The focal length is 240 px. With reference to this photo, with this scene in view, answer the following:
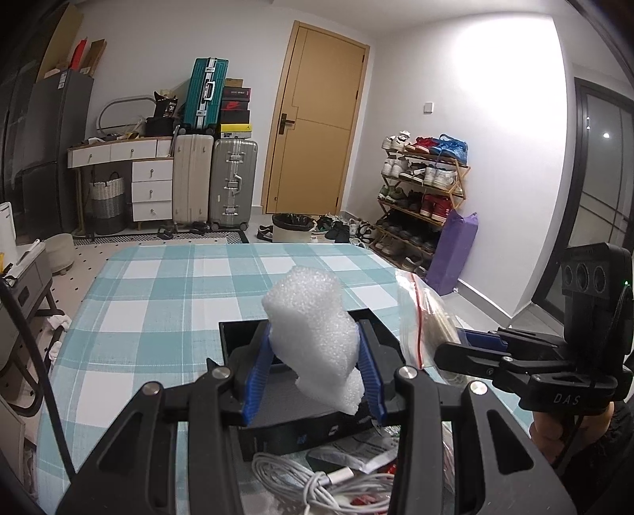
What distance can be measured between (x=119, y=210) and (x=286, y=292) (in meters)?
2.111

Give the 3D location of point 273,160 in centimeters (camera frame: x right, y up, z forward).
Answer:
(-42.4, 102.1, 225.1)

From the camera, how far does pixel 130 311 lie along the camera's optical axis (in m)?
0.287

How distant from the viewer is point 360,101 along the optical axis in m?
2.232

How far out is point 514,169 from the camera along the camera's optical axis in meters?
1.038

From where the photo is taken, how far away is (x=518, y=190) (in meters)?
1.047

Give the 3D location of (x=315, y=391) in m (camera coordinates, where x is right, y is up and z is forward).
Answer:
(0.000, -0.063, 0.108)

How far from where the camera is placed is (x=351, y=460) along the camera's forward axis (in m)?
0.134

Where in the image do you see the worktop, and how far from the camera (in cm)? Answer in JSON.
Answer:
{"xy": [166, 301], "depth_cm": 33.3}

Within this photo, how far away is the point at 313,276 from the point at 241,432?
0.120 meters

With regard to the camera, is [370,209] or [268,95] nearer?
[268,95]

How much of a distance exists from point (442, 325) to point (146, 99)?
7.844 ft

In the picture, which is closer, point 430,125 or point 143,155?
point 143,155

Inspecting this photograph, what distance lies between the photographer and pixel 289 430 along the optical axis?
0.143 metres

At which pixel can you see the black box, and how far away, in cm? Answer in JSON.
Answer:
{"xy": [301, 432], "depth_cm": 15.0}

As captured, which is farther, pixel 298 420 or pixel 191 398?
pixel 298 420

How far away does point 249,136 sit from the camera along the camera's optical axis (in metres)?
1.720

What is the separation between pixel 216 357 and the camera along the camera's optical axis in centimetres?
26.3

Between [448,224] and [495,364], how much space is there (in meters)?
1.424
